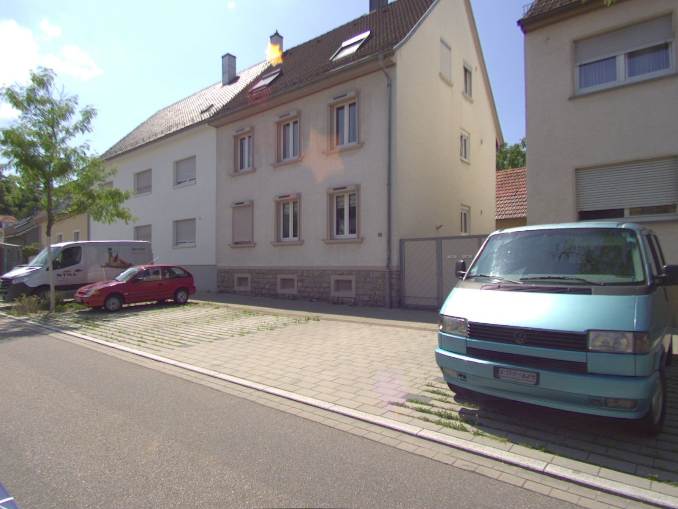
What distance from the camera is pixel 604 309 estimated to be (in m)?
3.61

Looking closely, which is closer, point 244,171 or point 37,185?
point 37,185

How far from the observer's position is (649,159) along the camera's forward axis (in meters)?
9.22

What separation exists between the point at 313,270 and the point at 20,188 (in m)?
10.1

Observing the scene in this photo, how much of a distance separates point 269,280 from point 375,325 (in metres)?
6.85

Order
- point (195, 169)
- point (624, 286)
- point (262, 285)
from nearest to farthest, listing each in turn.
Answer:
1. point (624, 286)
2. point (262, 285)
3. point (195, 169)

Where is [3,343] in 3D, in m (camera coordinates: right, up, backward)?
(-6.64, -1.72, -7.88)

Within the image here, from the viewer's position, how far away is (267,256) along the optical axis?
1595cm

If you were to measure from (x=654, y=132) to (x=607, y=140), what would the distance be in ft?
2.56

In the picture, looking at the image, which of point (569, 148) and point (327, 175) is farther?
point (327, 175)

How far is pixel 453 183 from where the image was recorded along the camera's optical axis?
16158 mm

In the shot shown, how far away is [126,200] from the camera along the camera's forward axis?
44.3 ft

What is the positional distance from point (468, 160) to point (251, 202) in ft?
29.4

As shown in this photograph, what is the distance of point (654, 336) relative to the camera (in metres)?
3.40

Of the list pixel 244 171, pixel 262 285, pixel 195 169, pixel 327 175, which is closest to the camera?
pixel 327 175

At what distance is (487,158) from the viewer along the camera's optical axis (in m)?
19.4

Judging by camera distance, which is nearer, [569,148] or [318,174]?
[569,148]

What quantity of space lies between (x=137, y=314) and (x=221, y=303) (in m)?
3.35

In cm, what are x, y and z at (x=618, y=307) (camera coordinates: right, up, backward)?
(223, -41, -358)

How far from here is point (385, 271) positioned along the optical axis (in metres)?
12.8

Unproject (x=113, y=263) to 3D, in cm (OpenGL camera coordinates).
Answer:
(-869, -32, -1567)

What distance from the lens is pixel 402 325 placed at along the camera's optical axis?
33.0ft

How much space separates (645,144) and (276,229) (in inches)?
427
